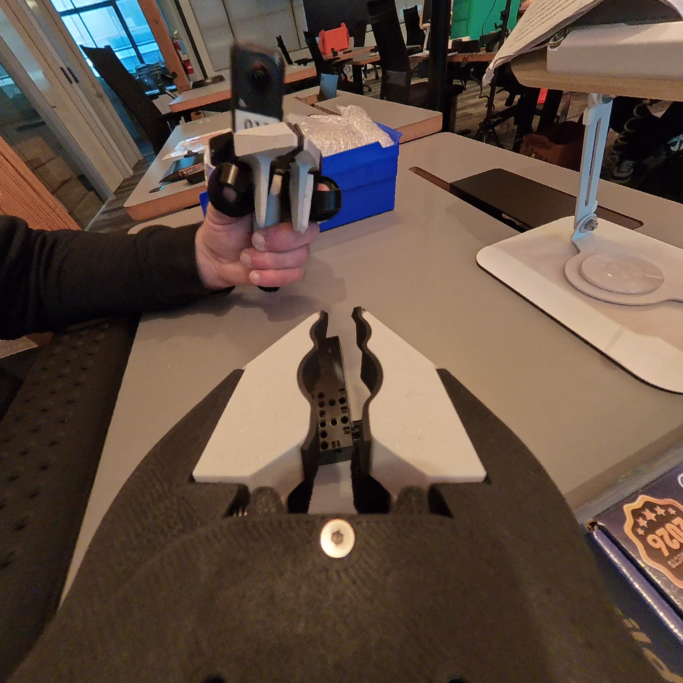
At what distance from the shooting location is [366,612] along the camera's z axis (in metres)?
0.042

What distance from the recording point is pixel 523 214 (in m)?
0.390

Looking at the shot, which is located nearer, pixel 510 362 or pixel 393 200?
pixel 510 362

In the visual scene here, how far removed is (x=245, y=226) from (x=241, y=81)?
0.115 m

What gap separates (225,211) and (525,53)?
290 mm

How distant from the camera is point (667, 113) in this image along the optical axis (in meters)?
1.454

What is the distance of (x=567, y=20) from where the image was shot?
0.195 meters

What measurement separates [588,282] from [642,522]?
0.776 ft

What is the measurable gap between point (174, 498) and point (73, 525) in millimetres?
241

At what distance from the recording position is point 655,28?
163 millimetres

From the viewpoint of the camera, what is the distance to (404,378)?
0.298 ft

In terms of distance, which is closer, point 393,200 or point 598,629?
point 598,629

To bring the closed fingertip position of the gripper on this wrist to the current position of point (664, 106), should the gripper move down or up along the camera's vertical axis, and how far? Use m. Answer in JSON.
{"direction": "up", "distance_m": 1.241}

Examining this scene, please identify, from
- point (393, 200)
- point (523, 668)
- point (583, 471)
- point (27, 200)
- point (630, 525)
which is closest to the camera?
point (523, 668)

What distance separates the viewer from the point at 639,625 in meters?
0.109

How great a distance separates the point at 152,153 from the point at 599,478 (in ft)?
22.144

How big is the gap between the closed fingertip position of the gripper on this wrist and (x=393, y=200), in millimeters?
374

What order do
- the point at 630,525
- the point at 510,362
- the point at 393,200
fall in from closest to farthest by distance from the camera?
the point at 630,525 → the point at 510,362 → the point at 393,200

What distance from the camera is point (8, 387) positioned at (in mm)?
312

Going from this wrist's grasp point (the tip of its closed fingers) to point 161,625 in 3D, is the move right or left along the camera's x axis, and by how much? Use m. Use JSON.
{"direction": "left", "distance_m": 0.026}

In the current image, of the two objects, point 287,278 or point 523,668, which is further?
point 287,278

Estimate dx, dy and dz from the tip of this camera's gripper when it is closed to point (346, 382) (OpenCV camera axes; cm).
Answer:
(0.4, 5.1, 10.4)

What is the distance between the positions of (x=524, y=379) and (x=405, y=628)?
23.3 centimetres

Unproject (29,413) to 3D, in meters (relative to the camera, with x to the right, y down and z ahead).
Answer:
(-0.294, 0.068, 0.270)

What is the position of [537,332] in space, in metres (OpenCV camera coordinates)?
(0.176, -0.008, 0.257)

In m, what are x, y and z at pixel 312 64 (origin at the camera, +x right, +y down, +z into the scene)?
(-0.457, -4.423, 4.577)

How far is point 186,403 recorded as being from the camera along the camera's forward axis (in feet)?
0.894
